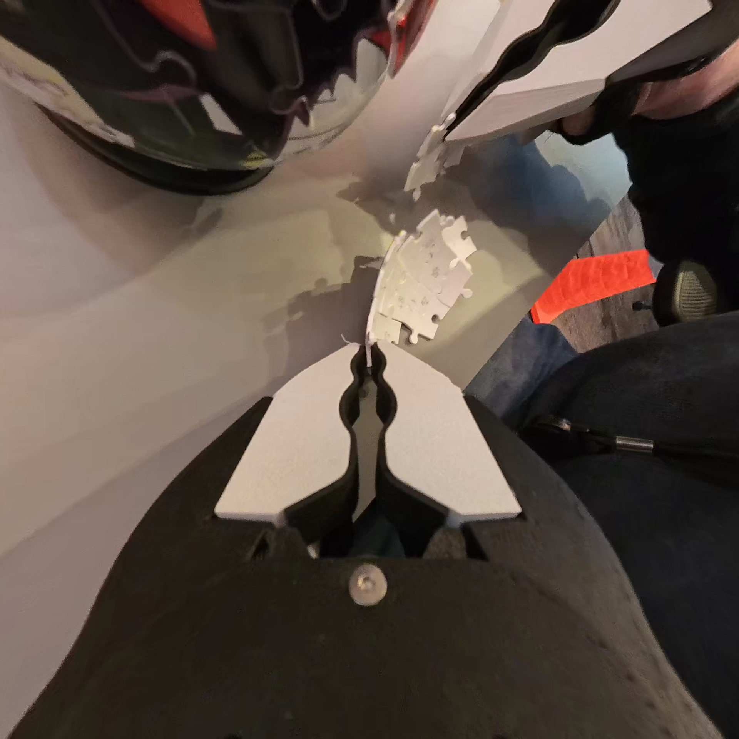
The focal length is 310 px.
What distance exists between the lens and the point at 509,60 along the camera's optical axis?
0.454ft

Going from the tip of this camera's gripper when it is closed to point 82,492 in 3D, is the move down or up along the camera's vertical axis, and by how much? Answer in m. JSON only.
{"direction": "down", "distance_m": 0.053}

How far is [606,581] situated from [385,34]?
0.113m

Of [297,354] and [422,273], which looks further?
[422,273]

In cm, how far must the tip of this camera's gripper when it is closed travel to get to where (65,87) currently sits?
11.1

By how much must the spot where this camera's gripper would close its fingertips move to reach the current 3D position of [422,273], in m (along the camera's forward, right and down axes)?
(0.026, 0.029, -0.042)

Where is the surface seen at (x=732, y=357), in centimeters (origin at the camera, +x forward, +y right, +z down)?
(19.2, 22.4, -0.7)

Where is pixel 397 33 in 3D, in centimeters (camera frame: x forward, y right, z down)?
(6.7, 0.6, -7.2)

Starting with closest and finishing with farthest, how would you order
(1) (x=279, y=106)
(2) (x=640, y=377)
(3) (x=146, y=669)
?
1. (3) (x=146, y=669)
2. (1) (x=279, y=106)
3. (2) (x=640, y=377)

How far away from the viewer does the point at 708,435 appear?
0.166m

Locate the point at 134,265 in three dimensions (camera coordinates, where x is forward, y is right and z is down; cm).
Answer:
(11.5, -8.7, -3.9)

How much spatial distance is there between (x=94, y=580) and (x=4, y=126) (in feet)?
0.500

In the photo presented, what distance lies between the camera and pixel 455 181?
204mm

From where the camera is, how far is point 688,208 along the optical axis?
0.812 ft

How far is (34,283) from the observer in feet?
0.333

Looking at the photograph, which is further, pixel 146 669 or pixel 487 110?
pixel 487 110

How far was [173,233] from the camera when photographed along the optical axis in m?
0.122

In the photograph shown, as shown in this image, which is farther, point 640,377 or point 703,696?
point 640,377

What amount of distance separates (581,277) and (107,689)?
1664mm

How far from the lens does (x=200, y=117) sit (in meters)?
0.064

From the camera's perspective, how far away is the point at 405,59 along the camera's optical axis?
79mm

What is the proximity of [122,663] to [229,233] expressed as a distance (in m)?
0.136

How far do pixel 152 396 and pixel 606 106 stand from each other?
0.796 ft

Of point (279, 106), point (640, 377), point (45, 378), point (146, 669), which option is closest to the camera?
point (146, 669)

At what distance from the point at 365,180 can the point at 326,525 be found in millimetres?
169

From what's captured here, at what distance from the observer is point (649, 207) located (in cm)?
26.7

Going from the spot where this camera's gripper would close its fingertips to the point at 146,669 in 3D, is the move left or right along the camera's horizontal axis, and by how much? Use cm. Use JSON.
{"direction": "left", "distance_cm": 3.0}
